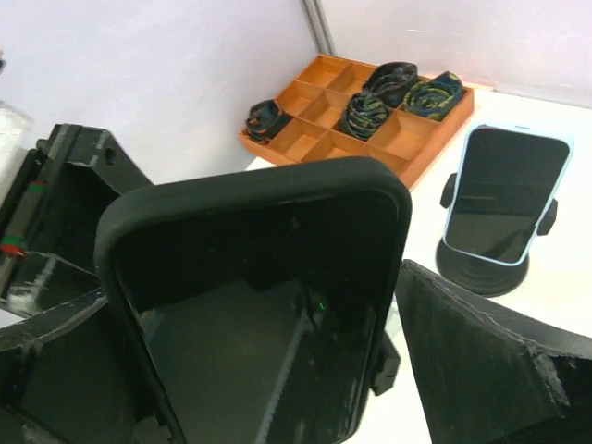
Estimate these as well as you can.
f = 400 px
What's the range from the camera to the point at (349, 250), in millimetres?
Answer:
That's 105 mm.
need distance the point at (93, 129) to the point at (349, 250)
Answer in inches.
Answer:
It's about 5.1 in.
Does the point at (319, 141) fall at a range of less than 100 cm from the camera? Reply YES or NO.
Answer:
YES
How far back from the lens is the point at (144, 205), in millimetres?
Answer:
Roughly 86 mm.
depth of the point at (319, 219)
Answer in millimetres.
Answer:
Somewhere near 97 mm.
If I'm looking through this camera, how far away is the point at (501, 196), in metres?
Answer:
About 0.347 m from the camera.
